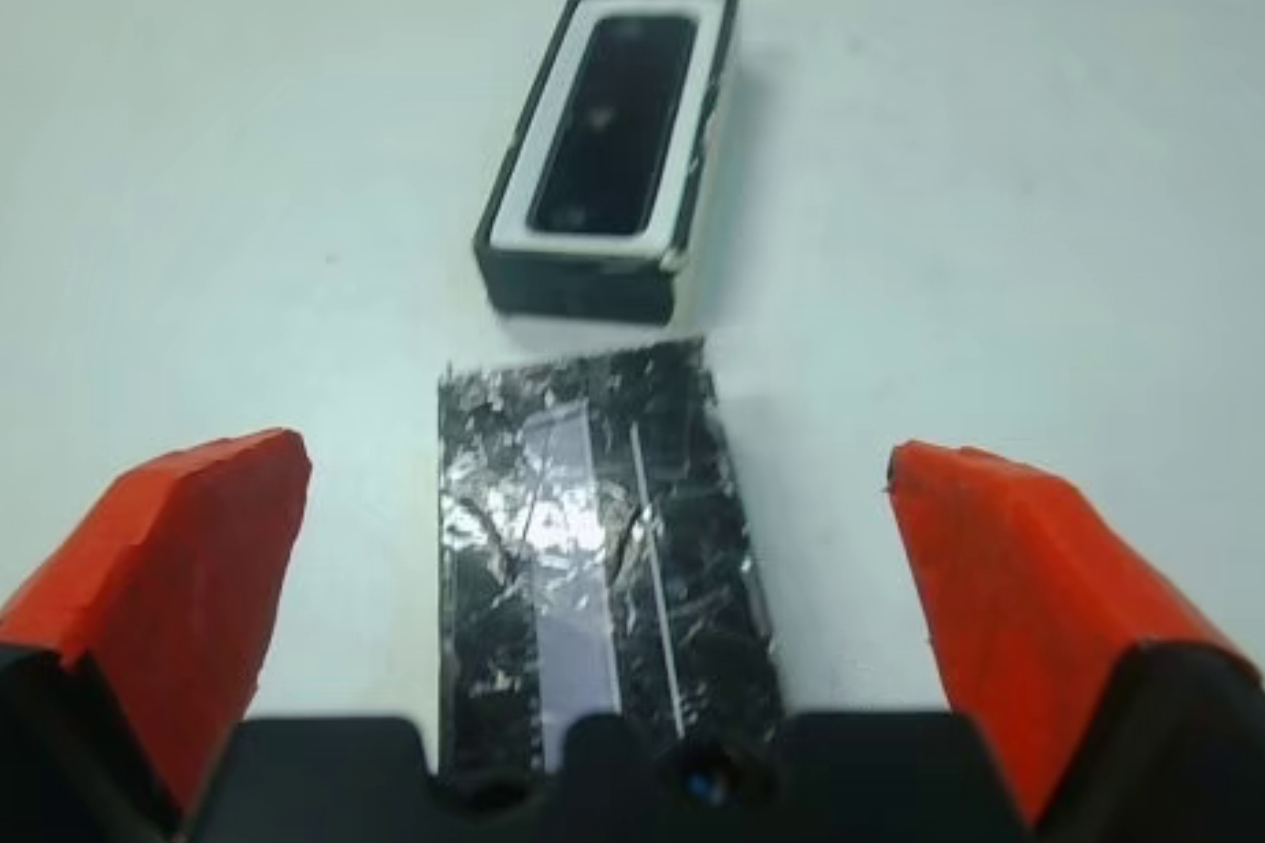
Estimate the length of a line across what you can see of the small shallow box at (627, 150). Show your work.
True size ≈ 4.9 cm
Opposite edges: (516, 129), (710, 167)
Size in pixels = √((710 − 516)² + (167 − 129)²) = 198 px
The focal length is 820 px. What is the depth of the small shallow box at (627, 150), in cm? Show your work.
Distance from the camera = focal length × true size ÷ size in pixels = 820 × 4.9 ÷ 198 = 20.3 cm
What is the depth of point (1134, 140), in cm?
21.1
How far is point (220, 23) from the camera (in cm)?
29.1
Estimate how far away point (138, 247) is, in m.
0.24
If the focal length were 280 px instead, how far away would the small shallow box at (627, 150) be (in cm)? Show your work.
Distance from the camera = focal length × true size ÷ size in pixels = 280 × 4.9 ÷ 198 = 6.9 cm
